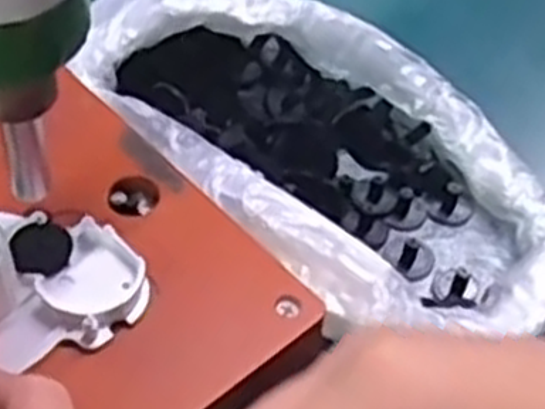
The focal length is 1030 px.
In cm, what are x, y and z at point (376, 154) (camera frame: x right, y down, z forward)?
(4.5, -2.2, 45.6)

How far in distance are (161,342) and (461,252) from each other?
16.4 centimetres

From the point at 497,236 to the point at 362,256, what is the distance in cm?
9.9

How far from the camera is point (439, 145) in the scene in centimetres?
45.0

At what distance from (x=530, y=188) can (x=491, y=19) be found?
13.0 cm

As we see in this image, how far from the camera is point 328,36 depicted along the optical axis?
456mm

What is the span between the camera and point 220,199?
375 millimetres

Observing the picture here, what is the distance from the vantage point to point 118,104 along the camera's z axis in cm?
39.9

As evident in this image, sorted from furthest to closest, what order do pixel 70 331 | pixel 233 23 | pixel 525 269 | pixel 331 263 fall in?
pixel 233 23 > pixel 525 269 > pixel 331 263 > pixel 70 331

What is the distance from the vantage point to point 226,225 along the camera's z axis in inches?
13.66

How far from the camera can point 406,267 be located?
42.4 centimetres

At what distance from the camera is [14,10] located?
229 millimetres

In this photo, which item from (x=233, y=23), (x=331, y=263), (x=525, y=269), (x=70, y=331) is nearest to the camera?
(x=70, y=331)

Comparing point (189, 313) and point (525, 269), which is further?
point (525, 269)

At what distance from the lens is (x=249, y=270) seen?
337 mm

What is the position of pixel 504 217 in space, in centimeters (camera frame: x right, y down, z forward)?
(9.6, 0.5, 43.8)

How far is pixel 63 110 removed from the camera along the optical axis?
37.6cm

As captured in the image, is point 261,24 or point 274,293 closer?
point 274,293

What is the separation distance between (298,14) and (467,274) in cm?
13.1

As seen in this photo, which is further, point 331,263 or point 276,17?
point 276,17

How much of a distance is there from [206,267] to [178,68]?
0.450 feet

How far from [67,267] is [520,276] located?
0.171 meters

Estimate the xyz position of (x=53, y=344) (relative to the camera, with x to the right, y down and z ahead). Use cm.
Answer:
(-6.7, 4.3, 31.2)
